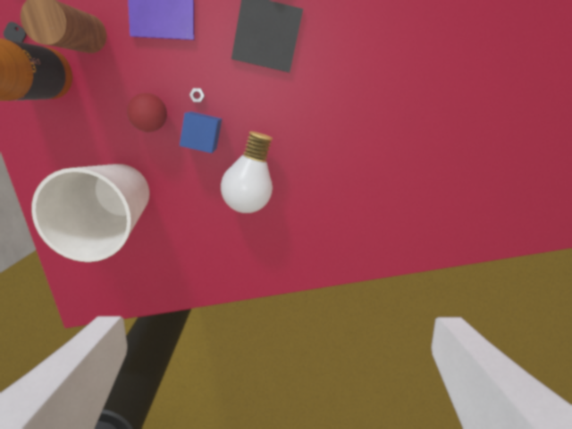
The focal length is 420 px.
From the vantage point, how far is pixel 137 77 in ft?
1.454

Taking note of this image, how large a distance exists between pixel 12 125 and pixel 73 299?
0.703 feet

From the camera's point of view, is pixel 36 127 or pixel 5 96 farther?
pixel 36 127

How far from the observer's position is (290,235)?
1.624 ft

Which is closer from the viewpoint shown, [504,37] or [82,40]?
[82,40]

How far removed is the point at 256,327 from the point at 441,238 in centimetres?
92.5

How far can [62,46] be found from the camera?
371mm

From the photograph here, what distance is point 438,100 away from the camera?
453 mm

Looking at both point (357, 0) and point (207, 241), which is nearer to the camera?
point (357, 0)

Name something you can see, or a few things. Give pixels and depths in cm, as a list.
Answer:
- ball [147,112]: 41.6 cm
- cube [200,131]: 42.6 cm
- nut [193,97]: 44.3 cm
- bulb [249,177]: 42.5 cm
- tile [266,34]: 42.7 cm
- bottle [32,71]: 37.1 cm

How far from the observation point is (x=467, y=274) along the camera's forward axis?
127.2 centimetres

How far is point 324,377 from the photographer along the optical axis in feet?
4.500

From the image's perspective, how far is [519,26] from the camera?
43.2cm

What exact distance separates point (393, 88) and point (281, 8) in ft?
0.467

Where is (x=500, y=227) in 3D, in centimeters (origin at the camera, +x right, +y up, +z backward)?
(25.4, -1.5, -49.4)

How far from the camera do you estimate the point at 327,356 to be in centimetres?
134.8

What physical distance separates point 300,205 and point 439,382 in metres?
1.169

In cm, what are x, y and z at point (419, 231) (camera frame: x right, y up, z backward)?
(15.8, -2.0, -49.5)
